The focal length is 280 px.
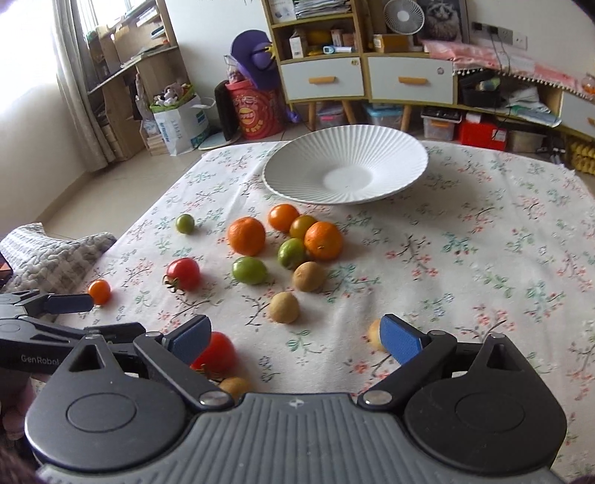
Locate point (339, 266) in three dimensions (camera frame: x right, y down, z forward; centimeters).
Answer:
(4.3, 1.2, 26.7)

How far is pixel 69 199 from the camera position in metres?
1.71

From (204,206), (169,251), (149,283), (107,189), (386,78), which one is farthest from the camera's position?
(107,189)

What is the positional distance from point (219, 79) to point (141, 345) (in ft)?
5.92

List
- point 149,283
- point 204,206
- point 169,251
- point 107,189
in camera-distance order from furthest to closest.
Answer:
1. point 107,189
2. point 204,206
3. point 169,251
4. point 149,283

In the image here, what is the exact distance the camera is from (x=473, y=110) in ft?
2.91

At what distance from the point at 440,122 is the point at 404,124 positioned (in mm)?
173

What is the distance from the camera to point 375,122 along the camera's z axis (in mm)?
1157

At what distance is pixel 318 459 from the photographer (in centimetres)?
3.9

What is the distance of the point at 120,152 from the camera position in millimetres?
1814

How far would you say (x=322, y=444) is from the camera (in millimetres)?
43

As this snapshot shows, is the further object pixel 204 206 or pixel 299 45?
pixel 299 45

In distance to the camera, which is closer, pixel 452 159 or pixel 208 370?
pixel 208 370

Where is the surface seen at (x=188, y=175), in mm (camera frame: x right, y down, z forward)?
(-210, -152, 502)

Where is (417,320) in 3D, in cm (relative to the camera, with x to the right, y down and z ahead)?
(10.1, 5.6, 21.0)

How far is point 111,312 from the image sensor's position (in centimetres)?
28.4

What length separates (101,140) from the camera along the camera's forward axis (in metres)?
1.69

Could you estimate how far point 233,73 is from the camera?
4.059 feet

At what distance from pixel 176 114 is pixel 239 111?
39.6 centimetres

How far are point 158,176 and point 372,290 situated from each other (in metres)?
1.55

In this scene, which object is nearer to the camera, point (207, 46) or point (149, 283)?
point (149, 283)

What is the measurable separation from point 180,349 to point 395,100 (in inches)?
48.97

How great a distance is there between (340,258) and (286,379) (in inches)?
5.09
